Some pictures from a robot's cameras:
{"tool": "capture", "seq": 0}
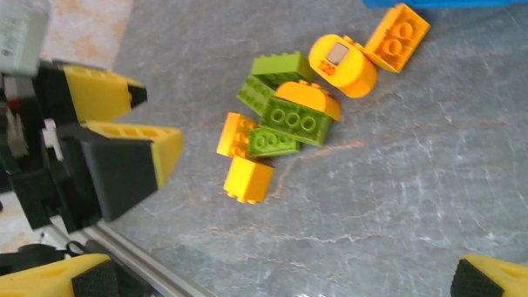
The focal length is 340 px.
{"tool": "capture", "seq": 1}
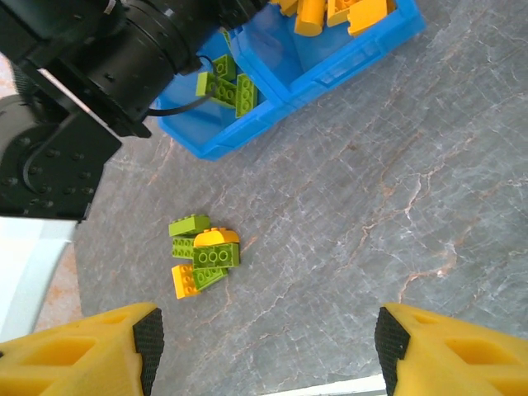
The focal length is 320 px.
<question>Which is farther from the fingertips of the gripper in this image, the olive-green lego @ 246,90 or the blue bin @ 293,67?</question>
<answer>the olive-green lego</answer>
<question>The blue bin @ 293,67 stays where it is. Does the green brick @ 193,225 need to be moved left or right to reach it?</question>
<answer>right</answer>
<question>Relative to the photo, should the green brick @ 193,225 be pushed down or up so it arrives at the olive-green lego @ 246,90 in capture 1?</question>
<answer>up</answer>
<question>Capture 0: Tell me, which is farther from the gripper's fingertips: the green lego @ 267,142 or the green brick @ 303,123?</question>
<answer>the green lego</answer>
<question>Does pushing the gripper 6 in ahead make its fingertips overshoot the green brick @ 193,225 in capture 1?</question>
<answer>no</answer>
